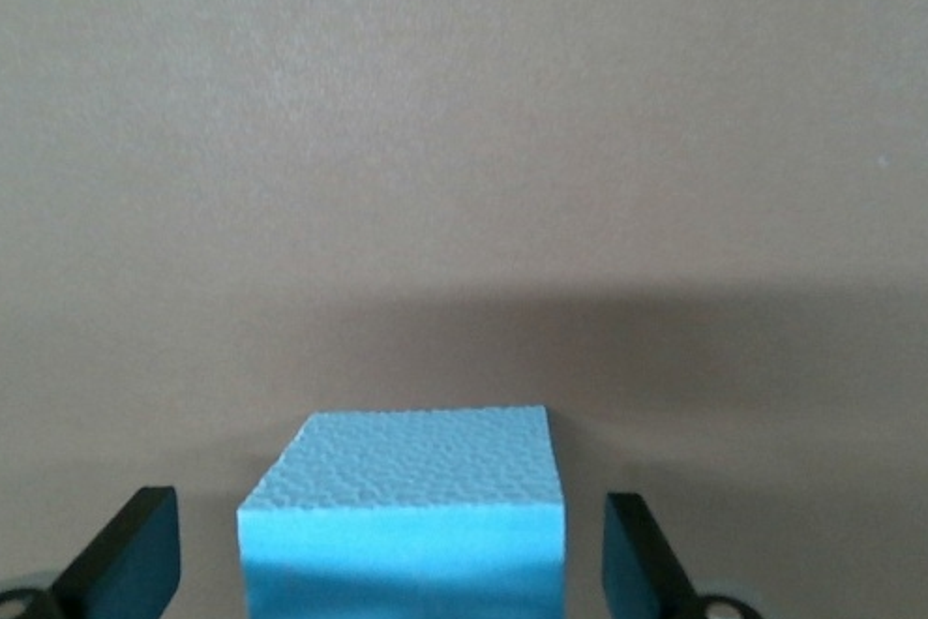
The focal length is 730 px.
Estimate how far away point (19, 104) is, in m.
0.19
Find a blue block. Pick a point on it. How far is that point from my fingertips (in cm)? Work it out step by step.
Where the fingertips would meet: pixel (397, 507), depth ~ 16.4 cm
Blue block: pixel (405, 531), depth ~ 12.6 cm
Forward = object depth - fingertip depth = 12.6 - 16.4 = -3.8 cm
Right of the fingertips ~ 0.4 cm
Down from the fingertips ~ -1.0 cm
Straight-line distance = sqrt(forward**2 + right**2 + down**2) = sqrt((-3.8)**2 + 0.4**2 + (-1.0)**2) = 3.9 cm
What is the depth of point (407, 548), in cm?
12.6
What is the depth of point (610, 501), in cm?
14.1
